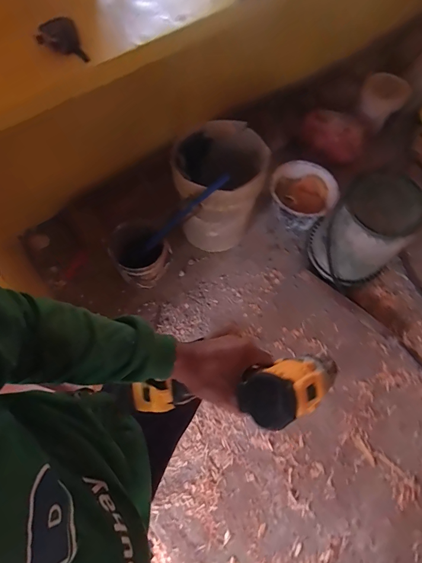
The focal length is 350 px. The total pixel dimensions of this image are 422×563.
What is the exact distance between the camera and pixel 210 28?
97.5 cm

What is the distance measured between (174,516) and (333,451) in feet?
1.78

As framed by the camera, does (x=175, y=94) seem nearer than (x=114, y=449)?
No

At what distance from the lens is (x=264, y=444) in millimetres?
1156

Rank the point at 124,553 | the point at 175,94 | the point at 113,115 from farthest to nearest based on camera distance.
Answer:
1. the point at 175,94
2. the point at 113,115
3. the point at 124,553

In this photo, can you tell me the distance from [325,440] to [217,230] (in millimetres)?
807

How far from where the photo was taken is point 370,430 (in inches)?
47.19

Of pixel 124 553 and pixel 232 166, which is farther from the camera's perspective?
pixel 232 166

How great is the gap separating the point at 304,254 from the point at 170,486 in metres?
0.95

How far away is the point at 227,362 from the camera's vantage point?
0.39 metres

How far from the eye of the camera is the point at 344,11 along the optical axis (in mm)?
1554

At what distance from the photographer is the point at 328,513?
3.574 ft

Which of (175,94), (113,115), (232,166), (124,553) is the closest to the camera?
(124,553)

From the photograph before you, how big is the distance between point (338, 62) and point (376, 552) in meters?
2.04

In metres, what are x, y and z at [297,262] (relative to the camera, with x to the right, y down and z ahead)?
(0.343, -0.077, 1.410)

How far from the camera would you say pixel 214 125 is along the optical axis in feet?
3.93

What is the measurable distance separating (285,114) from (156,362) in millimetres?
1929

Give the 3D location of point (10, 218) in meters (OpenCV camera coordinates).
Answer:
(-0.453, -0.142, 0.803)

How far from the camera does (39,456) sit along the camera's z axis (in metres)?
0.22

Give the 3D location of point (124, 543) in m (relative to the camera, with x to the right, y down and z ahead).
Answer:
(-0.075, 0.228, 0.308)

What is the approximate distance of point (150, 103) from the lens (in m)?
1.05

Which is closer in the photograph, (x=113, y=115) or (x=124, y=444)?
(x=124, y=444)

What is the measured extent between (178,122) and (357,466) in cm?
131.2
